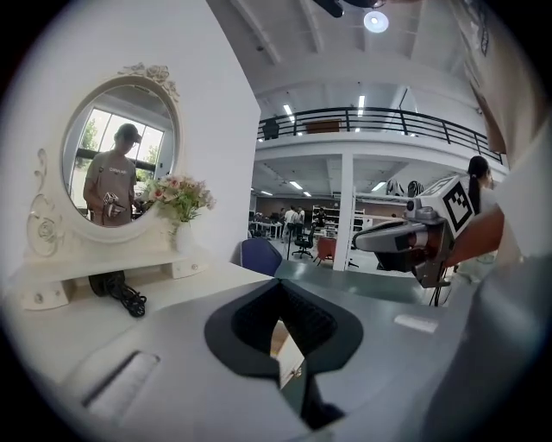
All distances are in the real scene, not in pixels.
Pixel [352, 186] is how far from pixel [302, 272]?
189 cm
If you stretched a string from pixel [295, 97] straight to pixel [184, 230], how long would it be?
519 cm
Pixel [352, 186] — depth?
218 cm
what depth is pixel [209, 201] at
52 cm
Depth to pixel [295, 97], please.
343 cm
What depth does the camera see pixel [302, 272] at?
241 cm
